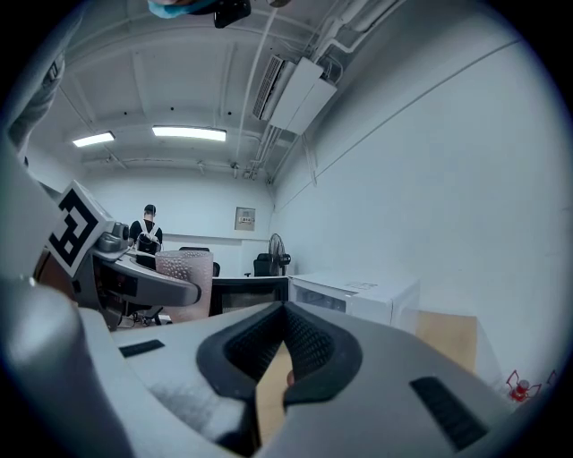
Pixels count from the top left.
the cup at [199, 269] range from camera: 13.6 centimeters.
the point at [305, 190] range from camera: 195.0 centimeters.
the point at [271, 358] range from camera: 8.3 centimeters.
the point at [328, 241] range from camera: 144.2 centimeters.
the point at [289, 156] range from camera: 249.4 centimeters.
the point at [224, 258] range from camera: 275.1 centimeters.
